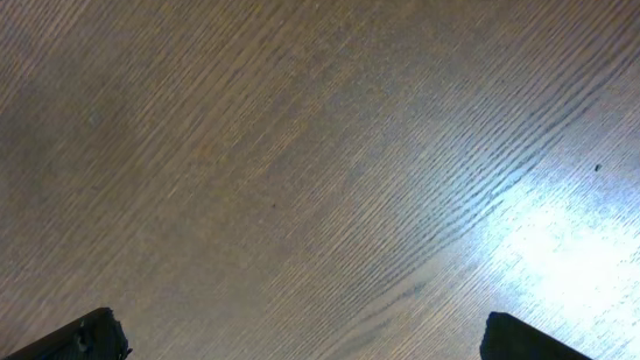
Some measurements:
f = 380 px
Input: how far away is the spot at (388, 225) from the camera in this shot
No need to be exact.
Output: roughly 250 millimeters
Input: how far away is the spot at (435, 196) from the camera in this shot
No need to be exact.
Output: roughly 249 millimeters
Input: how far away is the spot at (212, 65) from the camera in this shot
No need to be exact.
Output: roughly 230 millimeters
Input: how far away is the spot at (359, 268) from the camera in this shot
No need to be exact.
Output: roughly 253 millimeters
